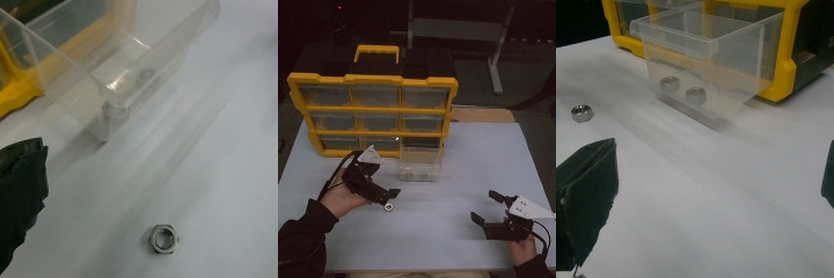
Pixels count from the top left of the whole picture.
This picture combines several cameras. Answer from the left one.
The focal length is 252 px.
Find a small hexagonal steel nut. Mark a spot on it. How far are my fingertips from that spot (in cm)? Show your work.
Where the fingertips would meet: at (167, 156), depth: about 11.4 cm
Small hexagonal steel nut: at (164, 239), depth: about 19.7 cm
Ahead = object depth - fingertip depth = 19.7 - 11.4 = 8.3 cm
Right of the fingertips: about 0.5 cm
Down from the fingertips: about 7.1 cm
Straight-line distance = sqrt(ahead^2 + right^2 + down^2) = sqrt(8.3^2 + 0.5^2 + 7.1^2) = 10.9 cm
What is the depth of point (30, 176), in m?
0.076
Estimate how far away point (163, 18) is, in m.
0.316
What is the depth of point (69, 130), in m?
0.234
